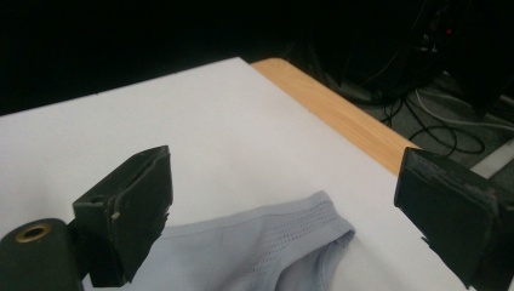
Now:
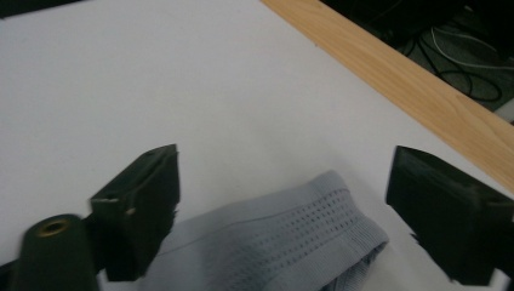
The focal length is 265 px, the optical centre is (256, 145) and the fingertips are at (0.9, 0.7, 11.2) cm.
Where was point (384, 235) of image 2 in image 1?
[351, 227]
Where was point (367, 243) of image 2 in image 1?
[342, 230]
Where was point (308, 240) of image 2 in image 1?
[307, 227]
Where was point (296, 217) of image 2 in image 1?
[301, 216]
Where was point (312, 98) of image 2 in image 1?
[307, 148]
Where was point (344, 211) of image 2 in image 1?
[329, 213]
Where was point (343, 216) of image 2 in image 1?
[328, 216]
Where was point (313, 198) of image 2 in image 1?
[311, 205]
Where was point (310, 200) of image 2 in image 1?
[310, 207]
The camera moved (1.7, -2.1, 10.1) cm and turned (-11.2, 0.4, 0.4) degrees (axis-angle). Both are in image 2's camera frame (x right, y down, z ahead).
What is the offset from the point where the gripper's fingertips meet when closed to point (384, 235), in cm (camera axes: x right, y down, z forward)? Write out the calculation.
Same point in image 1: (351, 227)
Lens distortion: small
Without the rotation = (351, 227) rotated by (11.2, -0.4, -0.4) degrees = (346, 172)
Disparity in y = 172 - 235 = -63 px
Pixels from centre = 172 - 145 = 27 px
Depth = (focal length * move down - pixels from centre * move ahead) / disparity = (265 * (-2.1) - 27 * 10.1) / (-63) = (-556.5 - 272.7) / (-63) = -829.2 / (-63) = 13.2 cm
Right of the camera ≈ 6.5 cm
Down from the camera ≈ 4.6 cm
Offset = (right, down, depth) - fingertips = (6.5, 4.6, 13.2) - (0.9, 0.7, 11.2) = (5.6, 3.9, 2.0) cm
Would the fingertips close on that exact spot? no
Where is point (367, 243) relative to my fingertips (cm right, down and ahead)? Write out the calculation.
Same point in image 1: (342, 230)
Lens distortion: small
Without the rotation = (342, 230) rotated by (11.2, -0.4, -0.4) degrees = (337, 175)
Disparity in y = 175 - 243 = -68 px
Pixels from centre = 175 - 145 = 30 px
Depth = (focal length * move down - pixels from centre * move ahead) / disparity = (265 * (-2.1) - 30 * 10.1) / (-68) = (-556.5 - 303) / (-68) = -859.5 / (-68) = 12.6 cm
Right of the camera = (x - centre x) * depth / focal length = (367 - 256) * 12.6 / 265 = 5.3 cm
Down from the camera = (y - centre y) * depth / focal length = (243 - 145) * 12.6 / 265 = 4.7 cm
Offset = (right, down, depth) - fingertips = (5.3, 4.7, 12.6) - (0.9, 0.7, 11.2) = (4.4, 4.0, 1.4) cm
Would the fingertips close on that exact spot? no
